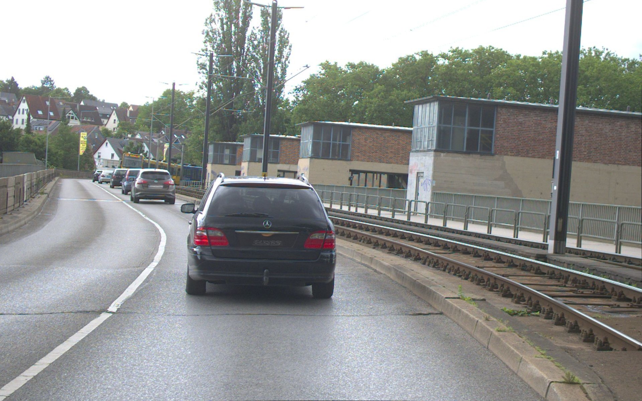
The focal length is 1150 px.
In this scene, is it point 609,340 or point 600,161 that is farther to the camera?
point 600,161

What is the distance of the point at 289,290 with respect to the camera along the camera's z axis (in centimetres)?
1270

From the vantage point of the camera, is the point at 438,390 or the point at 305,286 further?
the point at 305,286

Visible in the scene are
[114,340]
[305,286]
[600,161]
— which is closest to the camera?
[114,340]

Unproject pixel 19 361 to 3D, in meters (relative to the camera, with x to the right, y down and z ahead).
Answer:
(-2.34, 1.28, 8.97)

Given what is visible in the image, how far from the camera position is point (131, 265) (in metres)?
17.0

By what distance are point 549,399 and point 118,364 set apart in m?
3.30

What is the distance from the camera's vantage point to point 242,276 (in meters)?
12.4

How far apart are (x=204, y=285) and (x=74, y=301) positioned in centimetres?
152

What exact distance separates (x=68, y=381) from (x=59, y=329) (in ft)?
7.91

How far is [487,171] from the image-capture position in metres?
52.5

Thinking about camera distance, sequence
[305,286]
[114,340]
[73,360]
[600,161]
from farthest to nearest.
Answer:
[600,161]
[305,286]
[114,340]
[73,360]

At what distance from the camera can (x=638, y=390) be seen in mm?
7886

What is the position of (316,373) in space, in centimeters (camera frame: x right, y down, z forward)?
(-2, 134, 873)

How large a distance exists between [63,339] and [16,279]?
4704 millimetres

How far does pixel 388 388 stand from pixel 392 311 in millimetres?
4354

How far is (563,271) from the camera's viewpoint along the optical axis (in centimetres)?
1774

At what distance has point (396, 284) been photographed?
50.9 ft

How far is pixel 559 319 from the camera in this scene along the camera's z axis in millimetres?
12306

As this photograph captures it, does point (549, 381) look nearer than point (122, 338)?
Yes

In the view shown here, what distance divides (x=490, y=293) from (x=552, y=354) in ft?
18.3

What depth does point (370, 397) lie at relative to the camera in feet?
26.4

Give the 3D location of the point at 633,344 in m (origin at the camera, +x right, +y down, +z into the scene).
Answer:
(2.79, 1.31, 10.19)
